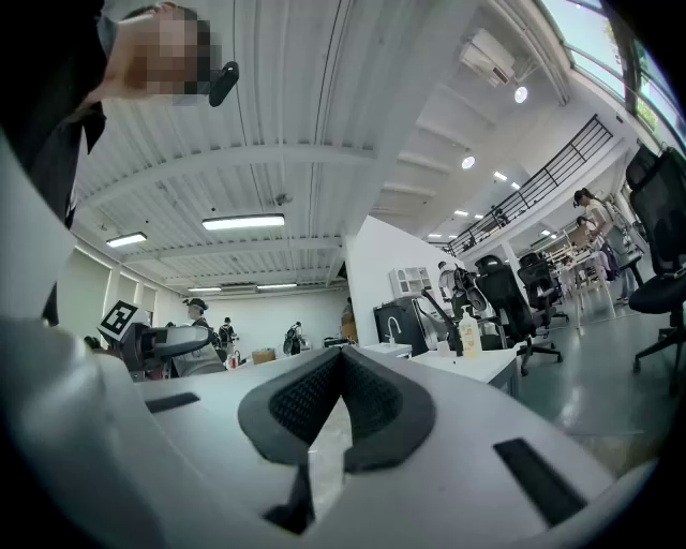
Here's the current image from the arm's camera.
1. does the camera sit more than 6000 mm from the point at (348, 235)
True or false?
false
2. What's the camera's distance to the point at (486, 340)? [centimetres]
101.3 cm
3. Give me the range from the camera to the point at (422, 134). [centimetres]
428.6 cm
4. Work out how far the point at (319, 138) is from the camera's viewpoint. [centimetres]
142.1 cm
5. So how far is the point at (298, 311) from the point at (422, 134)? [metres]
7.496 m
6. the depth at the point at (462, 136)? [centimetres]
405.4 cm
